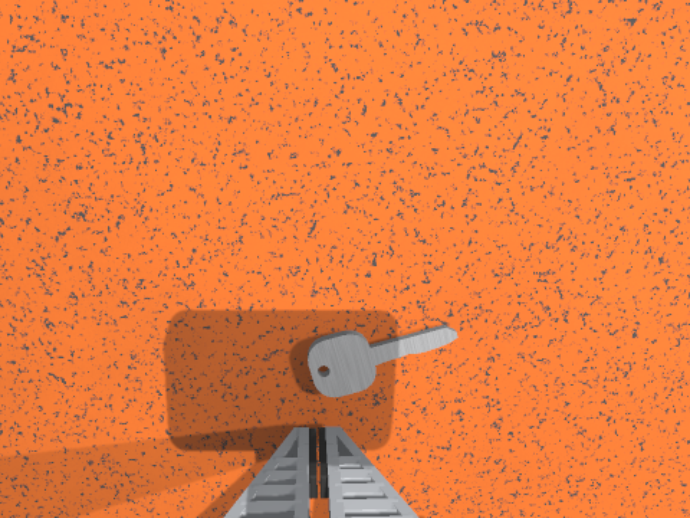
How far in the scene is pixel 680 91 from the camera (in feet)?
0.447

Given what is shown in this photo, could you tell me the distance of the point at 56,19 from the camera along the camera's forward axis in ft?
0.373

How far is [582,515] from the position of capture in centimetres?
16.9

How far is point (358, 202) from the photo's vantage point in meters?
0.134

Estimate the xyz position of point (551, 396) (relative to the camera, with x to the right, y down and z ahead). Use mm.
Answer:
(68, 46, 156)

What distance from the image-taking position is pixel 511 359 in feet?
0.496

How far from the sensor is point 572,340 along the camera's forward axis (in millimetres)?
152

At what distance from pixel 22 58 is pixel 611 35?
0.163 meters

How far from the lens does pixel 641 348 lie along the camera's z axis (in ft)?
0.509

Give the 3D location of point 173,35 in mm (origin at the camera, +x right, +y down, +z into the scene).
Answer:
(-47, -61, 118)

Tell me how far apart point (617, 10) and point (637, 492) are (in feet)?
0.524

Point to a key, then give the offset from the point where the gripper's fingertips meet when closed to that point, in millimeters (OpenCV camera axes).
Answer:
(362, 357), offset (15, -28, -6)

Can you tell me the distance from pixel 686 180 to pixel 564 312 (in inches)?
2.06

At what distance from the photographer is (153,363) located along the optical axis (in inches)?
5.48
